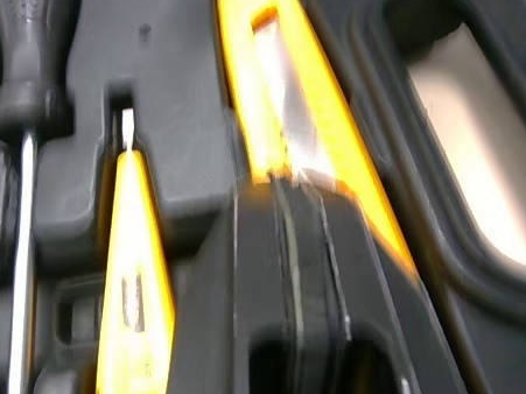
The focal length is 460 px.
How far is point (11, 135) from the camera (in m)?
0.113
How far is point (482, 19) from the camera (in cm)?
12.4
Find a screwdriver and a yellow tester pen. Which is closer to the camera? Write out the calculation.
Screwdriver: pixel (135, 343), depth ≈ 8.4 cm
Yellow tester pen: pixel (299, 127), depth ≈ 10.6 cm
Depths: 8.4 < 10.6
Closer to the camera: screwdriver
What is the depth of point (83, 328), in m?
0.095
